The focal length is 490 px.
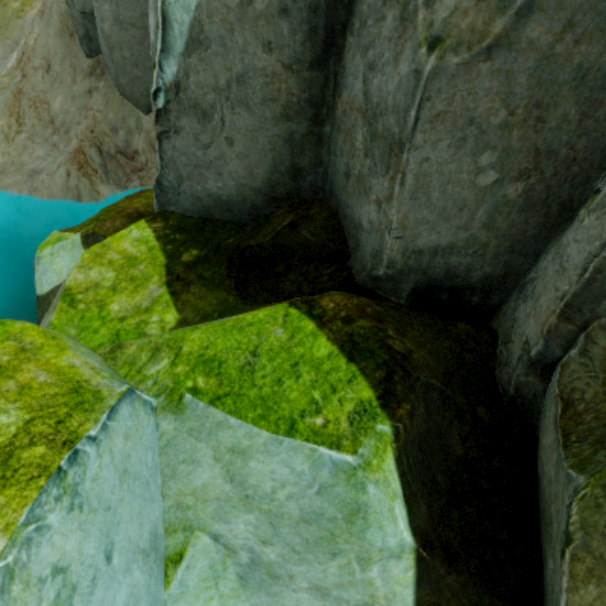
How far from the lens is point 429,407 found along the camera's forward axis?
3763 millimetres

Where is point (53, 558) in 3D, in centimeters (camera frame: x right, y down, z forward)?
(-105, 108, 190)

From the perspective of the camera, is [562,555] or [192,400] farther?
[192,400]

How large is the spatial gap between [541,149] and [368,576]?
12.2ft

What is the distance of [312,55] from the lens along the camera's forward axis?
544 cm

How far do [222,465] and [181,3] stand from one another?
193 inches

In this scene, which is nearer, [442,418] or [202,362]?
[202,362]

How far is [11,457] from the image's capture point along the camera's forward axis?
1.93m

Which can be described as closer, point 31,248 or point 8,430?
point 8,430

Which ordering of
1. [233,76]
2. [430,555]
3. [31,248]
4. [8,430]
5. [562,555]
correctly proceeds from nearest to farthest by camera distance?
1. [8,430]
2. [562,555]
3. [430,555]
4. [233,76]
5. [31,248]

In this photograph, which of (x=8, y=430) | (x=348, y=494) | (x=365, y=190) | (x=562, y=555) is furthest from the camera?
(x=365, y=190)

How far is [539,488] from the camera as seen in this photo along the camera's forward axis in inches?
152

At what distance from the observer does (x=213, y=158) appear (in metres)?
6.55

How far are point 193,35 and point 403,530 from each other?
5.42 metres

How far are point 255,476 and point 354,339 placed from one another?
1289mm

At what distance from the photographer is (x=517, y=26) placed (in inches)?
152

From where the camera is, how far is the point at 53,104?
24.9 meters

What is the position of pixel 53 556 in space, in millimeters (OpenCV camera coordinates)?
(-1052, 1072, 1896)

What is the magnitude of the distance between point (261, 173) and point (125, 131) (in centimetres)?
2109

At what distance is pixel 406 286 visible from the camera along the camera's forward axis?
5.38m

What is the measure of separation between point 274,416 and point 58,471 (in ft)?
4.59

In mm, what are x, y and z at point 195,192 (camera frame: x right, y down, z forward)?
(-1561, -1559, 6986)

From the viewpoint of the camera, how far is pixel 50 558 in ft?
6.16
